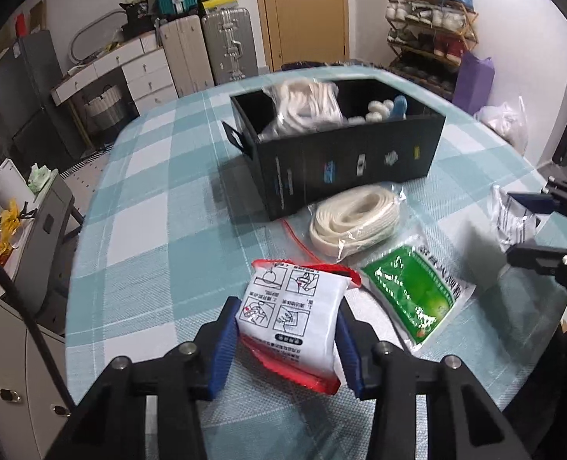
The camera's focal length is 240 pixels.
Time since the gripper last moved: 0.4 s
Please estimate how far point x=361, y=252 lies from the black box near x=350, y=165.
0.067 m
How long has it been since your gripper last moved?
It has been 0.4 seconds since my gripper last moved.
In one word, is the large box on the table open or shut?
Open
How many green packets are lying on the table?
One
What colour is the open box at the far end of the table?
The box is black.
